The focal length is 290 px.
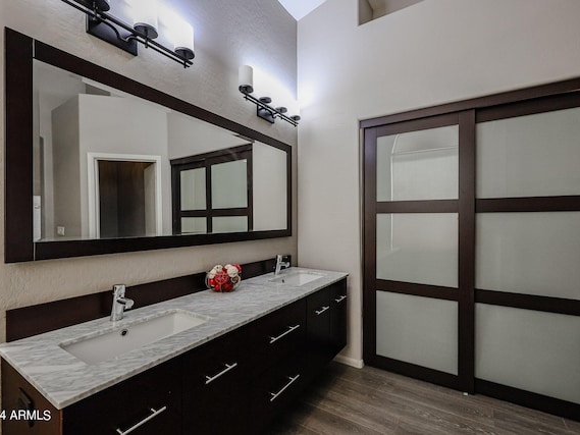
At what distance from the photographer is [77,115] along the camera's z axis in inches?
53.0

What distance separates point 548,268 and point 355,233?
134cm

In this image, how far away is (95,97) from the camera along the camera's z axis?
140cm

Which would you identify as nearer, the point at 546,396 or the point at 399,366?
the point at 546,396

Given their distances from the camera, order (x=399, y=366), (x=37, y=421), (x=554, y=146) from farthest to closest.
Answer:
(x=399, y=366)
(x=554, y=146)
(x=37, y=421)

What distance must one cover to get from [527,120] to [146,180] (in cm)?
246

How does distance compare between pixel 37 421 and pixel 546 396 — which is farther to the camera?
pixel 546 396

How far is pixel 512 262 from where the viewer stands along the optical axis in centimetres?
195

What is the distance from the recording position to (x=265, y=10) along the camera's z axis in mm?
2508

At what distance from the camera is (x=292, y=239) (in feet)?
9.23

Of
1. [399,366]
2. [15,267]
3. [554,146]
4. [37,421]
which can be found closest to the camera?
[37,421]

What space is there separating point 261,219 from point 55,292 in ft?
4.61

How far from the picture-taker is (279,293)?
1827 mm

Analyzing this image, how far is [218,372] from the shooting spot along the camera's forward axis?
1241 millimetres

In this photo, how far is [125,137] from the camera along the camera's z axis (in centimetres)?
153

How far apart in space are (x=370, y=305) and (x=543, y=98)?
1957 mm

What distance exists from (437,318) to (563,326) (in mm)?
749

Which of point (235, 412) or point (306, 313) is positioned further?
point (306, 313)

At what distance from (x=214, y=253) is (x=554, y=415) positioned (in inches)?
98.1

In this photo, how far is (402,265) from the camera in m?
2.36

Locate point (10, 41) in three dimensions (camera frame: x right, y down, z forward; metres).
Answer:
(-1.07, -0.68, 1.17)

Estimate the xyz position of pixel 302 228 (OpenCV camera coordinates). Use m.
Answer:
(0.13, 0.11, 2.85)

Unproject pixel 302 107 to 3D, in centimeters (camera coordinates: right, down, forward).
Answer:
(13, -109, 284)
